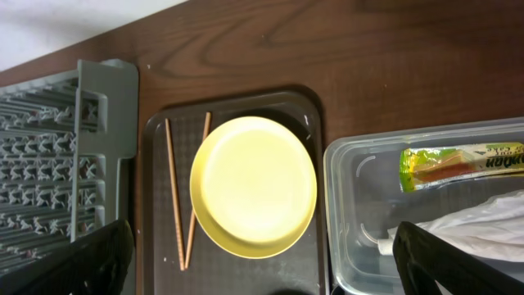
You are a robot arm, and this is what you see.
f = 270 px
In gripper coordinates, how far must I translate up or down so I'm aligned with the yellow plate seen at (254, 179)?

For the arm to point straight at the yellow plate seen at (254, 179), its up/down shift in the tool frame is 4.9 inches down.

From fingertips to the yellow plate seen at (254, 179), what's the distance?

The distance from the fingertips to the yellow plate is 10.9 inches.

